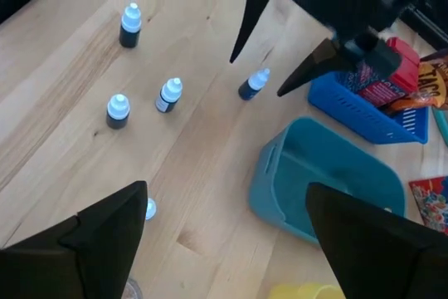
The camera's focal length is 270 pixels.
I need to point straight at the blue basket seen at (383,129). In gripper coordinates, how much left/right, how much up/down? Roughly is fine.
Right: 21 cm, down: 4 cm.
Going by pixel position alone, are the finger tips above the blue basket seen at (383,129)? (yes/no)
No.
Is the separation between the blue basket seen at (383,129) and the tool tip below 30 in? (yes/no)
Yes.
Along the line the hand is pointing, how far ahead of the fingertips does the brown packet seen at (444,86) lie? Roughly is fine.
Roughly 23 cm.
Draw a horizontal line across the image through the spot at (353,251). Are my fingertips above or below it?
Above.
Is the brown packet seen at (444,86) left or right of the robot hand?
Right.
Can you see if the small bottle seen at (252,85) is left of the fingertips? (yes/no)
No.
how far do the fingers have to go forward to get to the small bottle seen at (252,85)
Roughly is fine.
Roughly 20 cm.
